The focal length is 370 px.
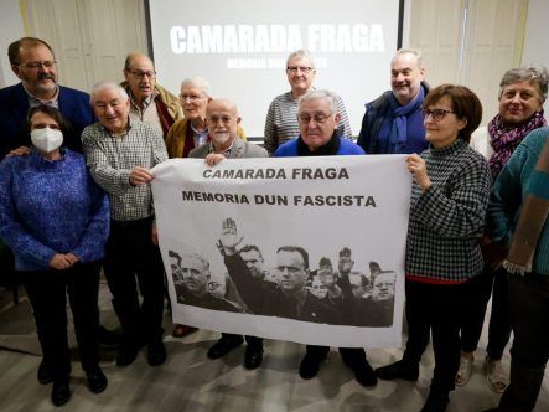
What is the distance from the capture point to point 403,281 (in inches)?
64.9

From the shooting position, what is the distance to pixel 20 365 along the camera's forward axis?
8.43ft

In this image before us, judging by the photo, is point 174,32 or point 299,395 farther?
point 174,32

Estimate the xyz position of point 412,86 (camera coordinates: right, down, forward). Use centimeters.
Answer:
(88, -76, 233)

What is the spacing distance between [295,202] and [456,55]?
428 cm

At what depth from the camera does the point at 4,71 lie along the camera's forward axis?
4.57m

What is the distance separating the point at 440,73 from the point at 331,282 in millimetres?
4189

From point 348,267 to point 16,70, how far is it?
2150 mm

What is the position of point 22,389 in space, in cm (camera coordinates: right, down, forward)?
(-149, 109, 234)

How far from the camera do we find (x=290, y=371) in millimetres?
2338

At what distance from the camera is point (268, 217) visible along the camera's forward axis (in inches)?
68.3

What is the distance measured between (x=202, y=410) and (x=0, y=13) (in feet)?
16.3

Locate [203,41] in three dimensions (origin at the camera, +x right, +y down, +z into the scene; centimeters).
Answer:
(-80, -189, 435)

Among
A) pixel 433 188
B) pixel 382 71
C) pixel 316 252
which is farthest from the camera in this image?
pixel 382 71

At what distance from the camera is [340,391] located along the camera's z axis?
2.14 meters

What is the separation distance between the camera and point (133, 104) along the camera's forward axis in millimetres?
2827

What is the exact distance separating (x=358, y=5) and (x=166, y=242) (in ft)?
11.5

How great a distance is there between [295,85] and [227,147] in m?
0.91

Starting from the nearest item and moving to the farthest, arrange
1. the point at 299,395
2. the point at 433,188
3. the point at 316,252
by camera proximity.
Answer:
the point at 433,188 < the point at 316,252 < the point at 299,395

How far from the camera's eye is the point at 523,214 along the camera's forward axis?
1.36 metres

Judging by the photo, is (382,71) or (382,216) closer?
(382,216)

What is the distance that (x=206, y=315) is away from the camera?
203cm

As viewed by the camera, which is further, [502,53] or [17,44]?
[502,53]
